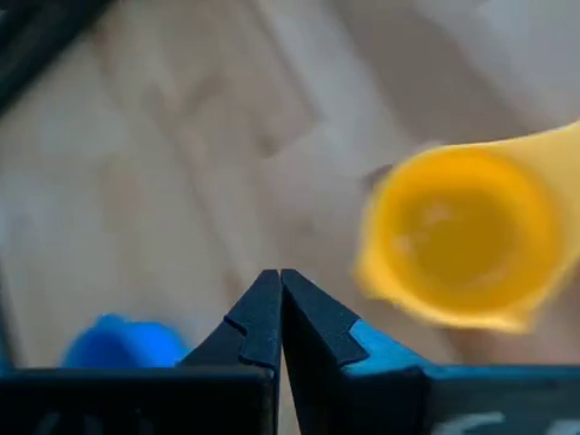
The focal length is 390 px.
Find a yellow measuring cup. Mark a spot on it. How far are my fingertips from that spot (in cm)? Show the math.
Where the fingertips would meet: at (284, 285), depth ~ 10.9 cm
Yellow measuring cup: at (488, 213), depth ~ 17.8 cm
Ahead = object depth - fingertip depth = 17.8 - 10.9 = 6.9 cm
Right of the fingertips ~ 10.0 cm
Down from the fingertips ~ -2.1 cm
Total distance = sqrt(ahead**2 + right**2 + down**2) = sqrt(6.9**2 + 10.0**2 + (-2.1)**2) = 12.3 cm
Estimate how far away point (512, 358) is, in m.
0.175
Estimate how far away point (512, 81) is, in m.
0.182
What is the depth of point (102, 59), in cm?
31.0
